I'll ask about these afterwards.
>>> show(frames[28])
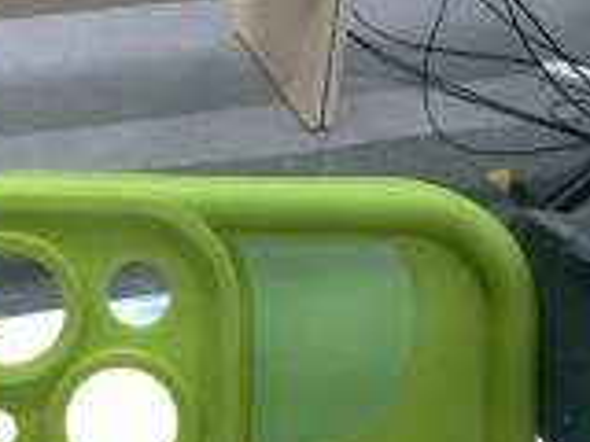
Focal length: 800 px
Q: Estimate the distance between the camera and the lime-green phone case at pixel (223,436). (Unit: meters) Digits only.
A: 0.081
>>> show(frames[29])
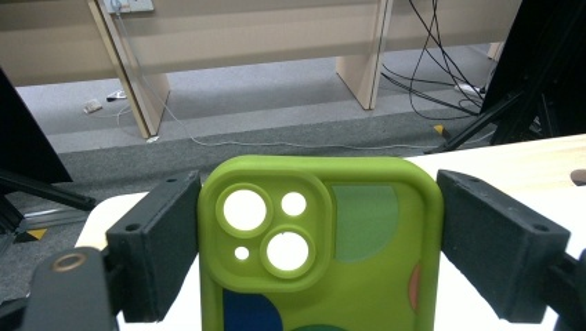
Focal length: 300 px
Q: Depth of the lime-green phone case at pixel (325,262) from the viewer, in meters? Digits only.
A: 0.080
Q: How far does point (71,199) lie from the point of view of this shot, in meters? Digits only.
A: 1.085
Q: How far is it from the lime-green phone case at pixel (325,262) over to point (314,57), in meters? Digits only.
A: 1.502
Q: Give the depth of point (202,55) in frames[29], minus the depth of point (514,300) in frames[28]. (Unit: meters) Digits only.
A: 1.290
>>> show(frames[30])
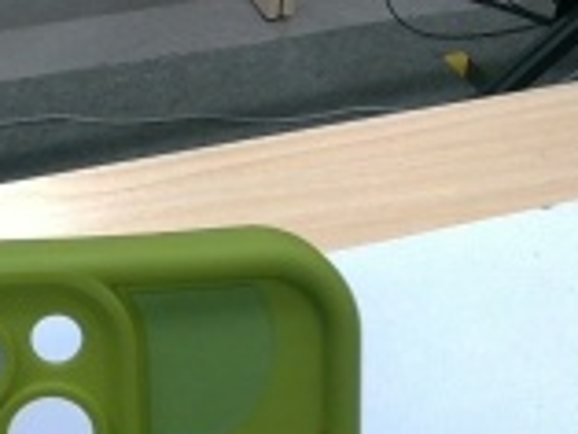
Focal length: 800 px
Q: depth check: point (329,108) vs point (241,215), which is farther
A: point (329,108)
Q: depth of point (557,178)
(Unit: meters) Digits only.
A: 0.392
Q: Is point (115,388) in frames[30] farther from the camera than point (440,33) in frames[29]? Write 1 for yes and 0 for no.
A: 0
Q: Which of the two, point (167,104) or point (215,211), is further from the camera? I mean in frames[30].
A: point (167,104)
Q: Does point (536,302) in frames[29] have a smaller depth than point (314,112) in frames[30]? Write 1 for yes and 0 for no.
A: 1
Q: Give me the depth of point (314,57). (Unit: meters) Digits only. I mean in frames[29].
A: 1.470
